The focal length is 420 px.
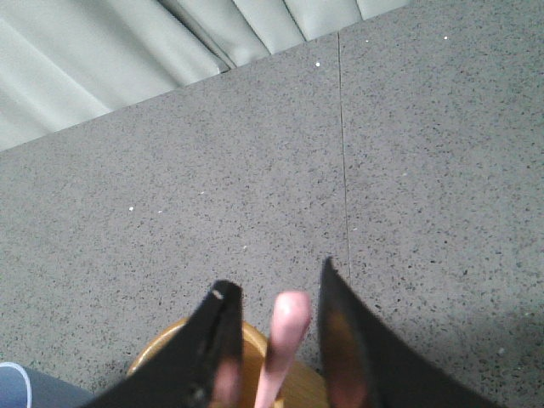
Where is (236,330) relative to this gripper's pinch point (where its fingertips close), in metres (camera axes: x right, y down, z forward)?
(-0.011, 0.002, -0.012)

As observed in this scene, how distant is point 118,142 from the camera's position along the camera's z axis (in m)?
0.57

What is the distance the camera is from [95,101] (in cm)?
61.5

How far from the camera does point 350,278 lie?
315 mm

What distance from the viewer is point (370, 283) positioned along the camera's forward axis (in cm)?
30.6

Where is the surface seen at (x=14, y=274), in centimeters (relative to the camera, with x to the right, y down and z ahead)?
(-30.3, 9.6, 50.2)

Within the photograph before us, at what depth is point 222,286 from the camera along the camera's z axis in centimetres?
10.7

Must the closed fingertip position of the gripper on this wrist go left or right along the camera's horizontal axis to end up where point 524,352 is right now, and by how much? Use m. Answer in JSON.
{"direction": "right", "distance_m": 0.144}

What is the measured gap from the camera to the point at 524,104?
334 mm

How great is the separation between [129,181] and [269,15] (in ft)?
0.84

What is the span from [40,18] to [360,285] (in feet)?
1.55

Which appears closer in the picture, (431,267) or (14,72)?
(431,267)

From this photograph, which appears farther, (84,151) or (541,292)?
(84,151)

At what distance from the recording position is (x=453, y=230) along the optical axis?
30.1 centimetres

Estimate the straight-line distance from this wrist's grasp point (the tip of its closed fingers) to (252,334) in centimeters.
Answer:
6.8

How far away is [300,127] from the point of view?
432 mm

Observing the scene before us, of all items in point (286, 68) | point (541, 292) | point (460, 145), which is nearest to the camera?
point (541, 292)

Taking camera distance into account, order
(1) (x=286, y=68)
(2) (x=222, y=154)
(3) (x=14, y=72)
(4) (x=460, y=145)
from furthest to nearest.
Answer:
(3) (x=14, y=72) > (1) (x=286, y=68) > (2) (x=222, y=154) > (4) (x=460, y=145)

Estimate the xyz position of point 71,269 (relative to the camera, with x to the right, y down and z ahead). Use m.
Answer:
(-0.216, 0.083, 0.462)

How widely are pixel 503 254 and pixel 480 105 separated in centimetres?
13.7

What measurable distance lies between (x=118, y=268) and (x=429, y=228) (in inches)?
11.93

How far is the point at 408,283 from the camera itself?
29.4 cm

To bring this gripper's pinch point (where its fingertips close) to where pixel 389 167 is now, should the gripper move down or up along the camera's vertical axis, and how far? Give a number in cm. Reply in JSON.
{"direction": "up", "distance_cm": 5.5}

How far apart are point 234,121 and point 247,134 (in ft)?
0.11

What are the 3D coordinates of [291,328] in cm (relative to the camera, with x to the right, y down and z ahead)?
(0.5, 3.0, 9.2)

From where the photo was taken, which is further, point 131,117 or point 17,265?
point 131,117

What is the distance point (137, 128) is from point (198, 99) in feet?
0.32
